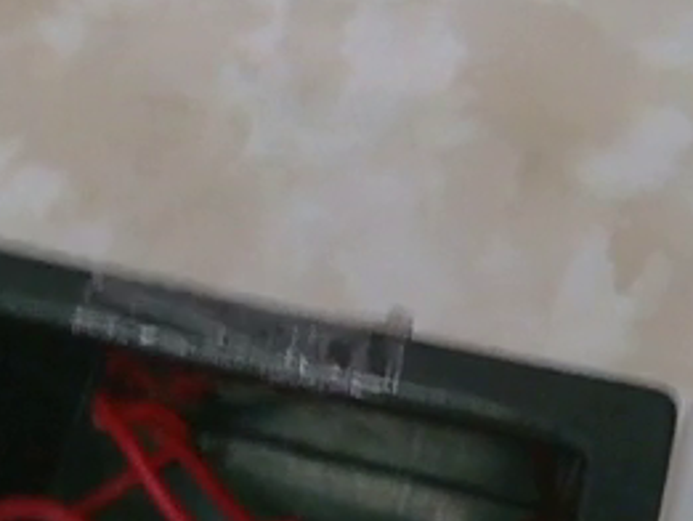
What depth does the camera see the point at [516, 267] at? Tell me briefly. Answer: Looking through the camera, the point at [516, 267] is about 0.213 m away.
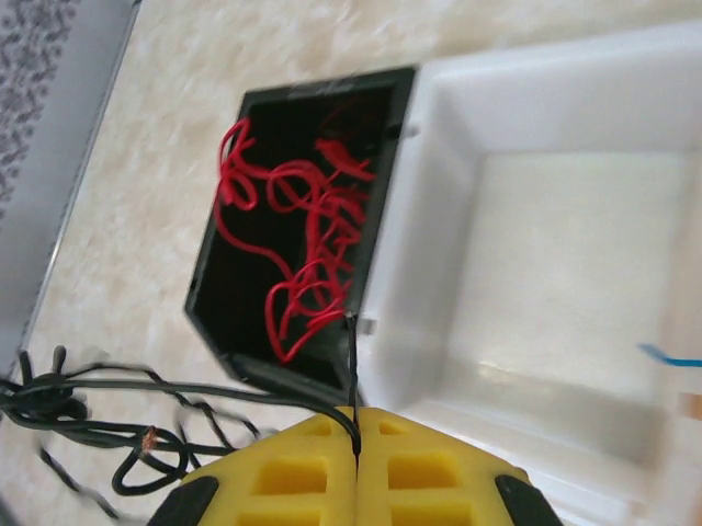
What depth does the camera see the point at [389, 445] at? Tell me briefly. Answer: Looking through the camera, the point at [389, 445] is about 0.073 m away.
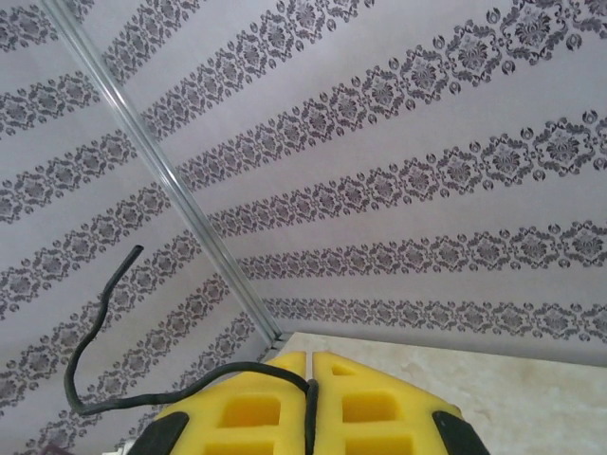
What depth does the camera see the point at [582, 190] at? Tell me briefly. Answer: Looking through the camera, the point at [582, 190] is about 0.432 m away.
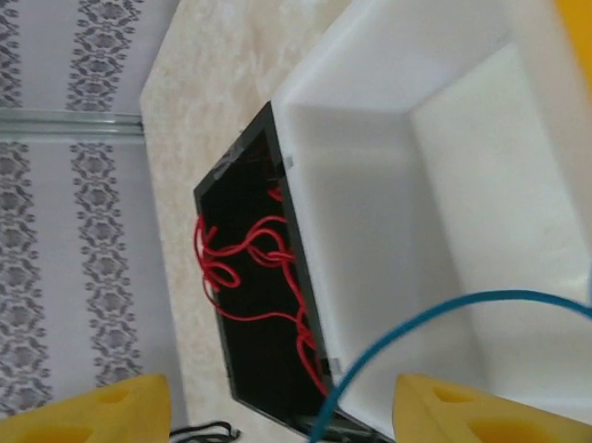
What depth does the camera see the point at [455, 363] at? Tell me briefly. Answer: Looking through the camera, the point at [455, 363] is about 0.204 m away.
